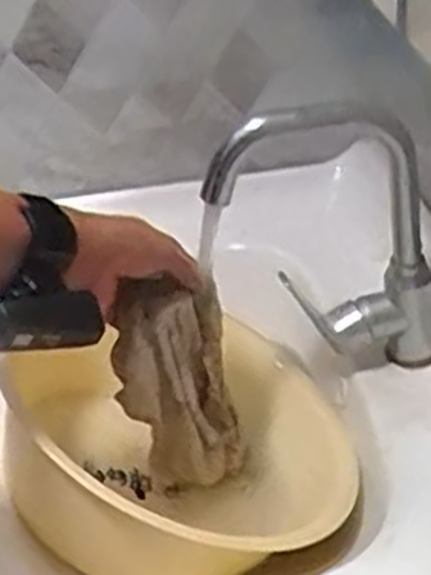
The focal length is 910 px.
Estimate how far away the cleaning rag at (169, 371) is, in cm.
72.1
